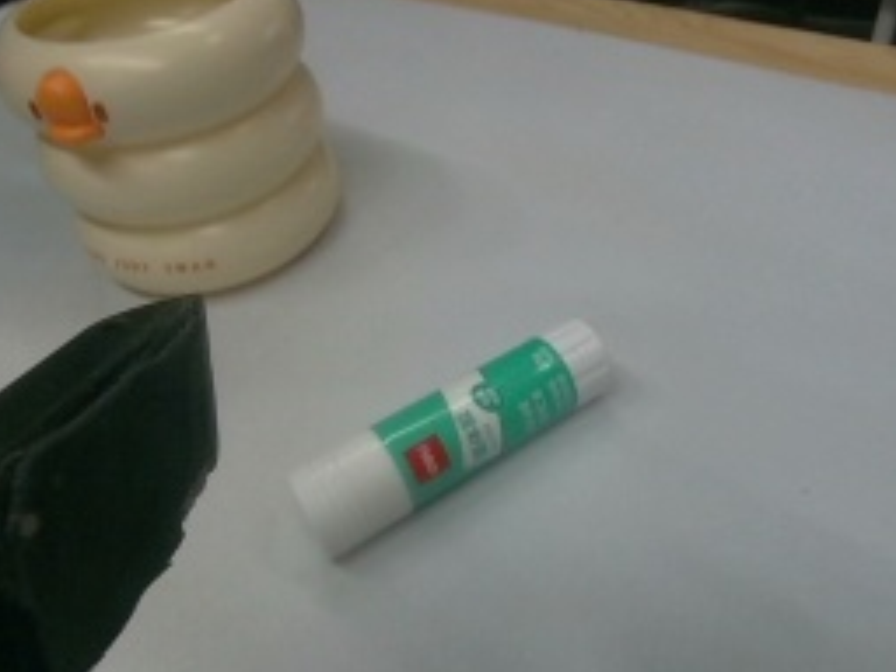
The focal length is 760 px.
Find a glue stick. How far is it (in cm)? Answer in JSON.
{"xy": [414, 456], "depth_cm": 19.9}
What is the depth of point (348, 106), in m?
0.392
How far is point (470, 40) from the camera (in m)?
0.441
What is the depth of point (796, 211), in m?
0.299
